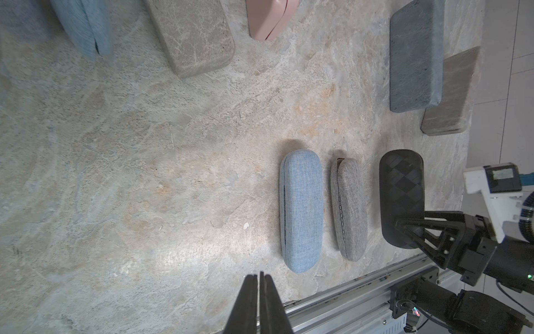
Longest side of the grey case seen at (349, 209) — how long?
15.3 centimeters
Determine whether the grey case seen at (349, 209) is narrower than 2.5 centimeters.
No
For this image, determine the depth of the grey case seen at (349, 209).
27.7 centimeters
